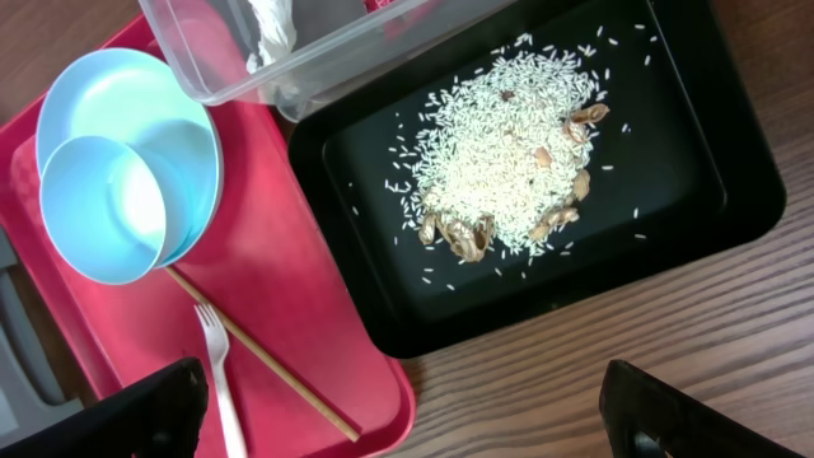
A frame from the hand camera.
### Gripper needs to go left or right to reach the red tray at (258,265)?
Left

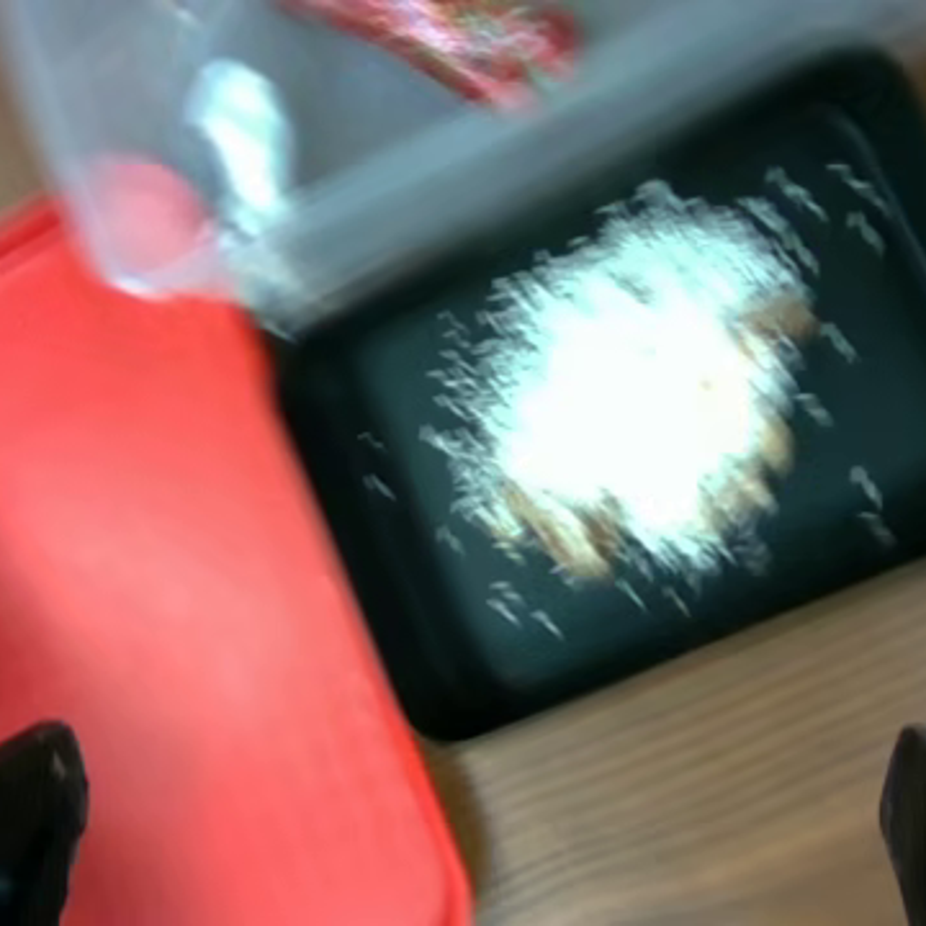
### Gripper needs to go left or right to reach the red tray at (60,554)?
Left

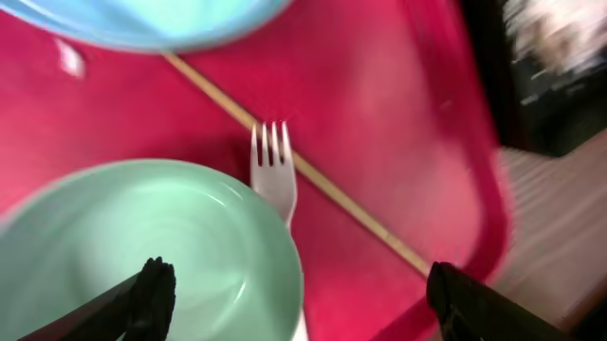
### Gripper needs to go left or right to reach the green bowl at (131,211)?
Left

